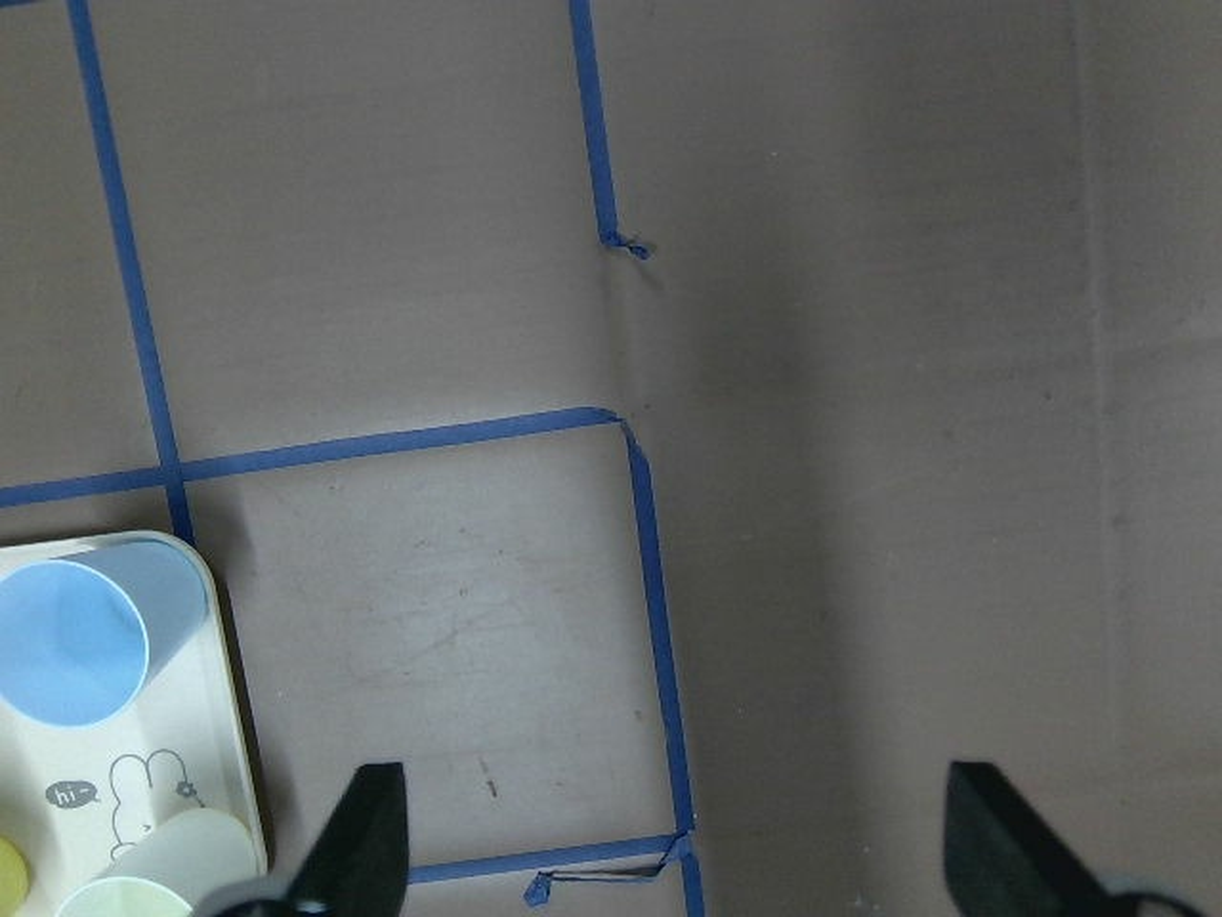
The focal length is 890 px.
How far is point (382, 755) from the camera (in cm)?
48.1
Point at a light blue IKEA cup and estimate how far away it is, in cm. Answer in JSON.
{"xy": [96, 621], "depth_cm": 45.4}
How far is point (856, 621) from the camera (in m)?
0.471
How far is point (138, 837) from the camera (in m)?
0.487
